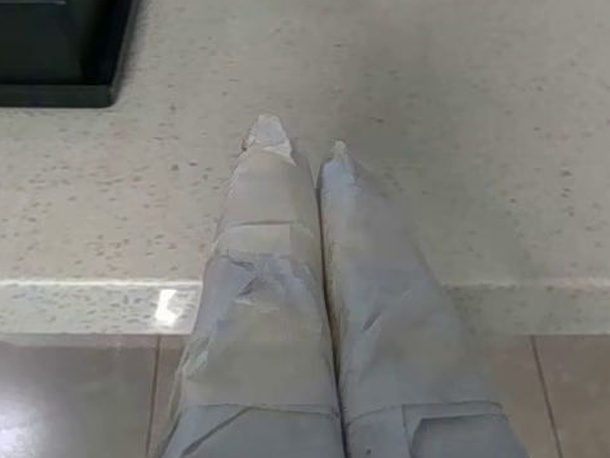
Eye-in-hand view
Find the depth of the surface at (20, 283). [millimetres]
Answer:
roughly 330 millimeters
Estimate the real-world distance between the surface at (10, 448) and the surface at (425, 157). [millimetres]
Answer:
roughly 1049 millimeters
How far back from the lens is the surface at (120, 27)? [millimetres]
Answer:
roughly 425 millimeters
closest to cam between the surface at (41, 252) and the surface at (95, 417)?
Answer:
the surface at (41, 252)
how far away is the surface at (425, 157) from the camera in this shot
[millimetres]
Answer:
roughly 375 millimeters
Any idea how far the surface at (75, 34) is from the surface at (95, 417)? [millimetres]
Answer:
roughly 969 millimeters
